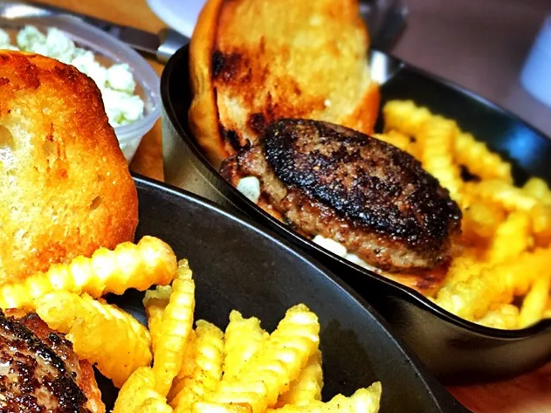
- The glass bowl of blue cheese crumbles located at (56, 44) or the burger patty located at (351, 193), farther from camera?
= glass bowl of blue cheese crumbles
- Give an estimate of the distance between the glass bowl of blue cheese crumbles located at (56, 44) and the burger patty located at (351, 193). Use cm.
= 16.2
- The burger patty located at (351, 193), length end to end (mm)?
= 81
